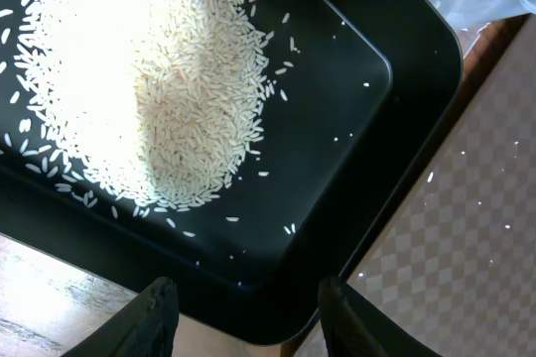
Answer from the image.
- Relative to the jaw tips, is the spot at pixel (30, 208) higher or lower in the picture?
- higher
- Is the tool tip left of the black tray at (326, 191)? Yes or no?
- yes
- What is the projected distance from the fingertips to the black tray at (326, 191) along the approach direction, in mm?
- about 106 mm
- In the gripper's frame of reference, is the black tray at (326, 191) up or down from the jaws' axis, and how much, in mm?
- down by 23 mm
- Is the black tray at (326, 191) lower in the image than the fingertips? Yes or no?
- no
